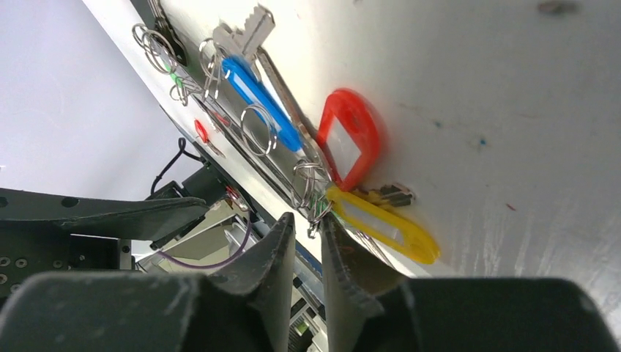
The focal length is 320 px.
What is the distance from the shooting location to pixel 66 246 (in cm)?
20.7

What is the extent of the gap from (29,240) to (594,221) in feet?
0.856

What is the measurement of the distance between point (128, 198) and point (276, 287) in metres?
0.836

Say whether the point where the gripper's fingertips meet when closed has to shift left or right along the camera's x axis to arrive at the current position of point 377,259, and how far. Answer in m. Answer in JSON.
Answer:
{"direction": "right", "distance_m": 0.020}

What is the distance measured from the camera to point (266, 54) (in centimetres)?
10.9

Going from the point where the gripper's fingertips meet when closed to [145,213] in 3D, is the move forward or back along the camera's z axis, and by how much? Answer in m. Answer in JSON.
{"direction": "forward", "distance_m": 0.051}

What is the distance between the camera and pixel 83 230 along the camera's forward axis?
0.201 meters

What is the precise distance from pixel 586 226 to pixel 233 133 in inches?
8.71

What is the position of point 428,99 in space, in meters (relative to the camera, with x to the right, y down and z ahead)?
(0.024, -0.016, 0.065)

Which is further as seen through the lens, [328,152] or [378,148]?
[328,152]

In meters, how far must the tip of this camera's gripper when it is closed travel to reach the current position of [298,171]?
0.025

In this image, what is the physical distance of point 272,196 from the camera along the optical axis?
305mm

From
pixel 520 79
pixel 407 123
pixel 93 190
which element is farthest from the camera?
pixel 93 190

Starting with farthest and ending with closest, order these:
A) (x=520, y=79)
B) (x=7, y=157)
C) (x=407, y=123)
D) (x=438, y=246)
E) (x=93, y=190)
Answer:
(x=93, y=190) > (x=7, y=157) > (x=438, y=246) > (x=407, y=123) > (x=520, y=79)

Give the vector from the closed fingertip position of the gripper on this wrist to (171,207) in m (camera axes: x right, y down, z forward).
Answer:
(-0.088, 0.000, 0.053)

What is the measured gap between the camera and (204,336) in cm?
3.3

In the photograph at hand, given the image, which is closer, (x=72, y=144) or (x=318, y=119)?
(x=318, y=119)

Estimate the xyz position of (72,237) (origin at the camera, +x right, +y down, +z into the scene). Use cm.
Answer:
(-16.0, 3.9, 20.9)

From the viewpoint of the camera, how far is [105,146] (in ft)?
2.285

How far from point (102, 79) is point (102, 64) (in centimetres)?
2.9

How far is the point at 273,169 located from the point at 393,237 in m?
0.123

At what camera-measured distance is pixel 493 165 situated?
0.203ft

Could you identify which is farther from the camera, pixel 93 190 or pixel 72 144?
pixel 93 190

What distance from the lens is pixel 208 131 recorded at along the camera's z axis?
350 millimetres

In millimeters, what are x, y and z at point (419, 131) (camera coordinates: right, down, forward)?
(25, -11, 73)

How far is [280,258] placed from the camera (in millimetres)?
89
